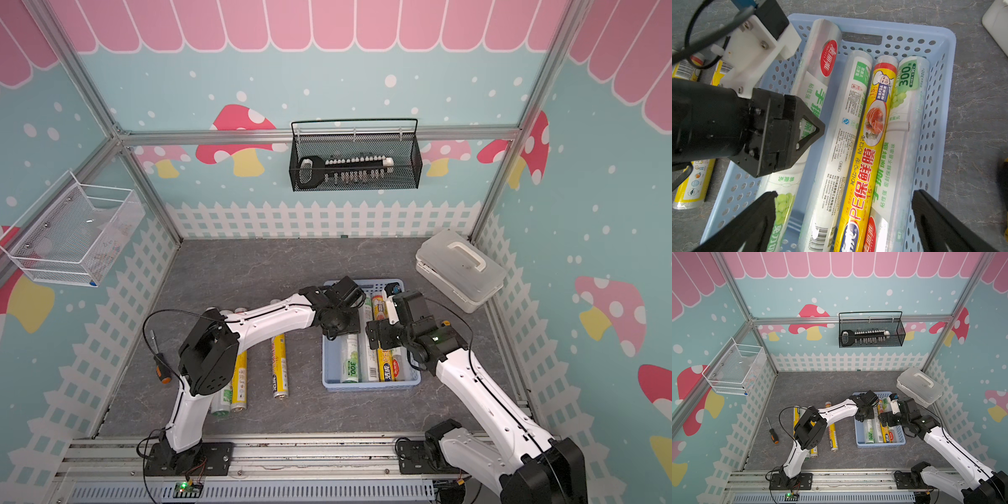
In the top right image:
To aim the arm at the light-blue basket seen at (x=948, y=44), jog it 5 inches to the right and 4 inches up.
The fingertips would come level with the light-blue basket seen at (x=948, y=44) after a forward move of 6 inches.
